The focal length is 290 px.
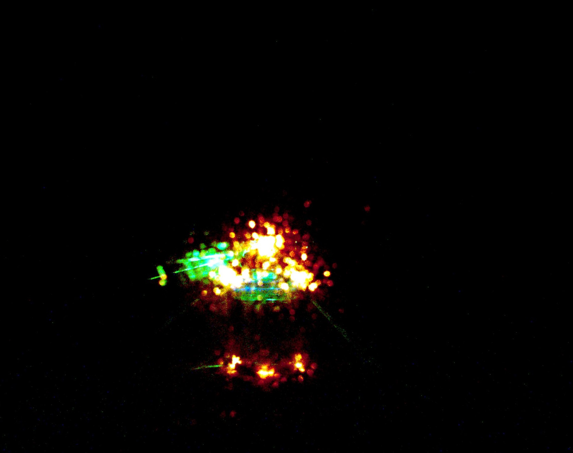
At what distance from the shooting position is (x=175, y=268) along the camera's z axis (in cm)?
1963

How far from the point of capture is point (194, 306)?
7.63m

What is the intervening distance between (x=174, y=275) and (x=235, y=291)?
47.1 ft

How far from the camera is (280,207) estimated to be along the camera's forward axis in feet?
21.0

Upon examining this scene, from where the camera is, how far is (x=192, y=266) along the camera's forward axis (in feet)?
77.9

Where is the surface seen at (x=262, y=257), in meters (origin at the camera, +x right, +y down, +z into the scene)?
(-0.53, 0.67, 6.49)

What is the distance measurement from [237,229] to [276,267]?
1213 mm

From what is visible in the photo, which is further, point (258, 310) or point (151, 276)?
point (151, 276)

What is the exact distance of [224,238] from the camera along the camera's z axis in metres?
6.40

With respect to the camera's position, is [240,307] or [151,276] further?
[151,276]

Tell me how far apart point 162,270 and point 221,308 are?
1286cm

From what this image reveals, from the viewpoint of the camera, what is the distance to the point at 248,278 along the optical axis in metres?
6.44

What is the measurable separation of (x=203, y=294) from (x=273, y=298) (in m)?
4.23

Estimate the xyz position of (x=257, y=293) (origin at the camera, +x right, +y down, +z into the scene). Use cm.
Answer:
(-63, 145, 633)

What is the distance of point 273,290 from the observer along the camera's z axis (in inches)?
250

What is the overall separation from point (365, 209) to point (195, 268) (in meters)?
15.8

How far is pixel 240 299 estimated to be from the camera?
6.36 metres

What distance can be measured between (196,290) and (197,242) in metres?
20.0

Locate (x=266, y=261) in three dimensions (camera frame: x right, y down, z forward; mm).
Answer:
(-438, 771, 6481)

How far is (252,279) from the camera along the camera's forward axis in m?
6.41

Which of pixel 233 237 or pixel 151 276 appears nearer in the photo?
pixel 233 237
